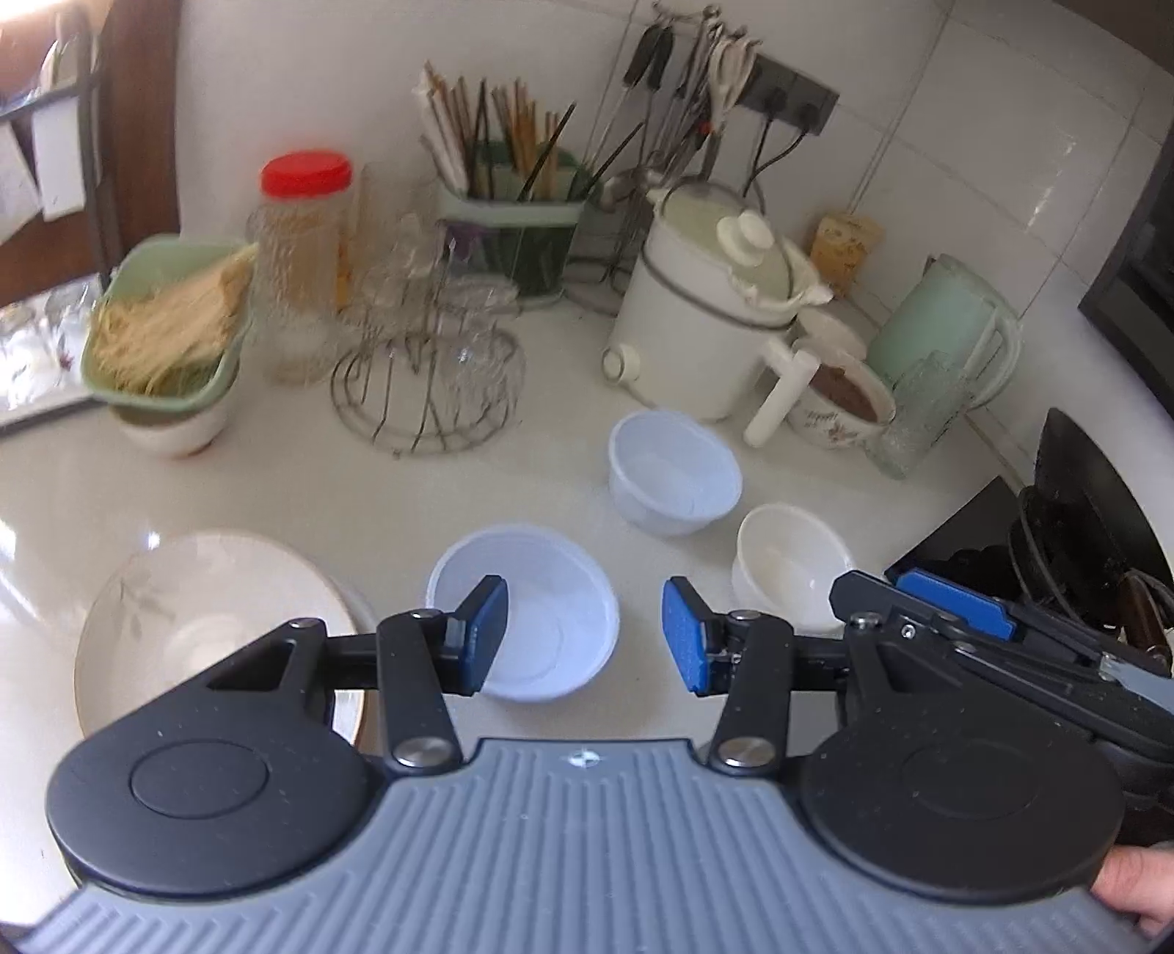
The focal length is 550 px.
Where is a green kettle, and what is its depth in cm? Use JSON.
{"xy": [952, 312], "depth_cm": 59.9}
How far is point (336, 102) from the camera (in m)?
0.418
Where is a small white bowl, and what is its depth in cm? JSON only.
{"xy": [674, 478], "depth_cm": 50.1}
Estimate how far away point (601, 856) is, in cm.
4.4
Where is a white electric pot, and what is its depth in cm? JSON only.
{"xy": [719, 286], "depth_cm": 45.1}
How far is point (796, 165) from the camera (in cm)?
77.5
